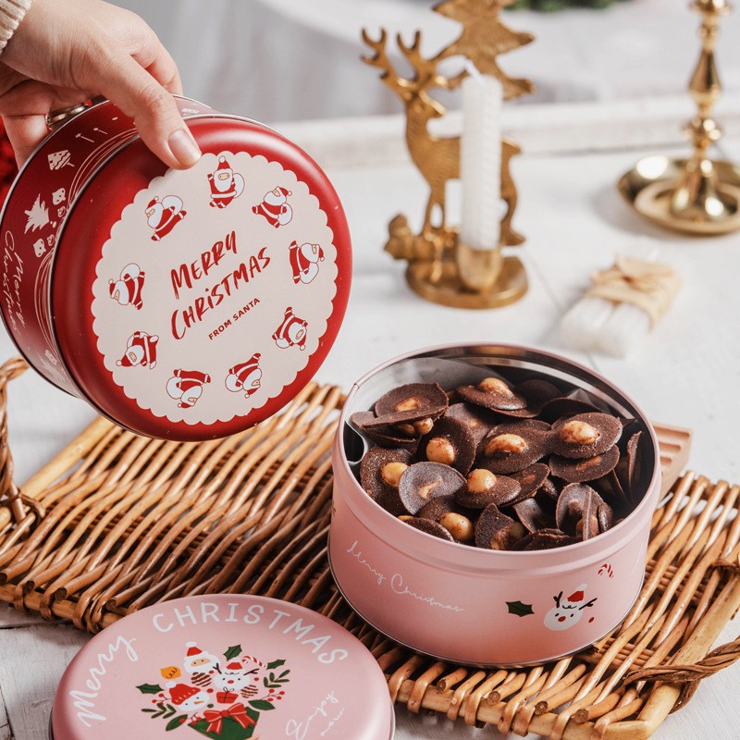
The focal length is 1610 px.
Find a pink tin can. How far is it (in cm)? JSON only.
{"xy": [474, 577], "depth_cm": 72.8}
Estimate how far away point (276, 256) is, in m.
0.74
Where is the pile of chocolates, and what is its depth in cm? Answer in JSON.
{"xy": [499, 462], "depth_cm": 77.8}
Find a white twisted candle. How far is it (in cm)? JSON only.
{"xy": [482, 160], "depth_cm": 102.0}
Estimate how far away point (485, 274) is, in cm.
105.5
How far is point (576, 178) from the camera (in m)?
1.21
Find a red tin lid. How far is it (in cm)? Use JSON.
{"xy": [200, 280], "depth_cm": 72.1}
